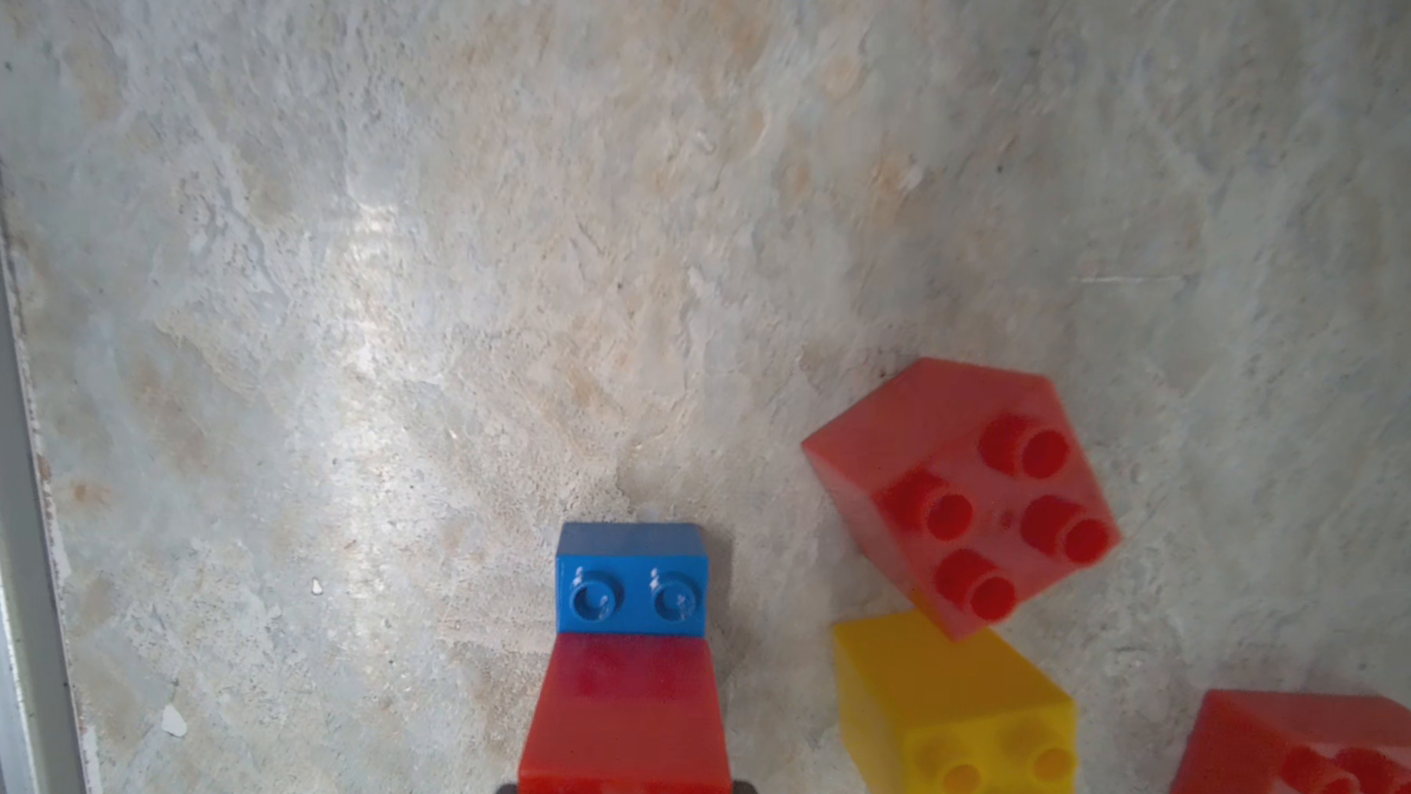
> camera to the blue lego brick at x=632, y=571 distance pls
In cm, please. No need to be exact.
Looks like 12 cm.
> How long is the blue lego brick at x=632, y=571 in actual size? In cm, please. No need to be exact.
It's 3 cm long.
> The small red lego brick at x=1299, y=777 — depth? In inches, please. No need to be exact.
I'd say 5 in.
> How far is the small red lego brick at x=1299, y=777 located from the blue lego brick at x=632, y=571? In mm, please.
My estimate is 160 mm.
